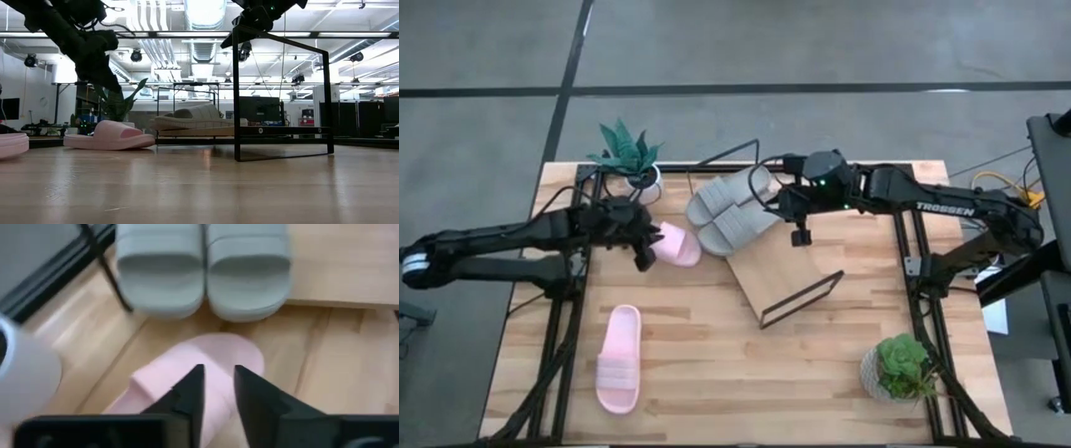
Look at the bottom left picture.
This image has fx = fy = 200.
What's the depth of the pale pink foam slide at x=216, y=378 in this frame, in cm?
About 19.3 cm.
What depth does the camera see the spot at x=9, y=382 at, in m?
Looks like 0.175 m.
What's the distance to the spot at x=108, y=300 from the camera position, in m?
0.291 m or so.
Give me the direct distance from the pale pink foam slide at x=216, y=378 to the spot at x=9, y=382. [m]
My estimate is 0.184 m.
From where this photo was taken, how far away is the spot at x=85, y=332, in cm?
26.8 cm or so.
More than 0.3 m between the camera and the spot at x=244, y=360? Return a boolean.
False
